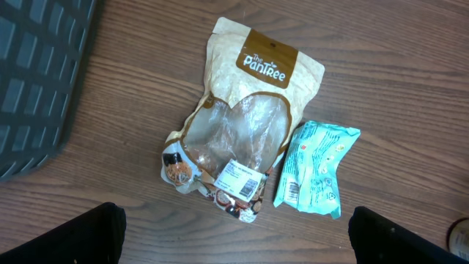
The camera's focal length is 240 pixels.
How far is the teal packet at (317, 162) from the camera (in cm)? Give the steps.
Physical size ≈ 11.2 cm
Endpoints: (306, 212), (327, 124)
Size in the image = √((327 - 306)² + (212 - 124)²) = 90 px
Distance from the camera = focal length × physical size / size in the image = 240 × 11.2 / 90 = 29.9 cm
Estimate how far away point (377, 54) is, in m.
0.33
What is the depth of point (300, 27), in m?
0.32
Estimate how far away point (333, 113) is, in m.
0.32
